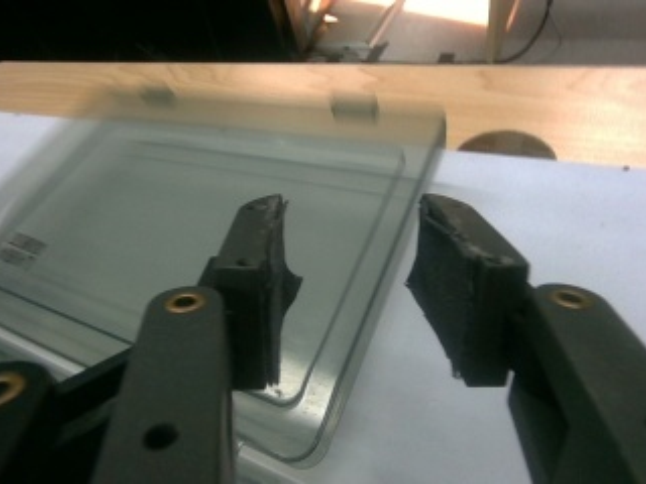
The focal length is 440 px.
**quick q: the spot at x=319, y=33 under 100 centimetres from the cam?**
No

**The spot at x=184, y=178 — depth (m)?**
0.242 metres

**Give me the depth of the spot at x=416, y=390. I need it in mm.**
145 millimetres

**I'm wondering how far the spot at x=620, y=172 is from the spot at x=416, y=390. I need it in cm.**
12.4 centimetres

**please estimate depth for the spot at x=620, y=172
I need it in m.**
0.179 metres

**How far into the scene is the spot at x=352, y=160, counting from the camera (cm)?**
21.9 centimetres

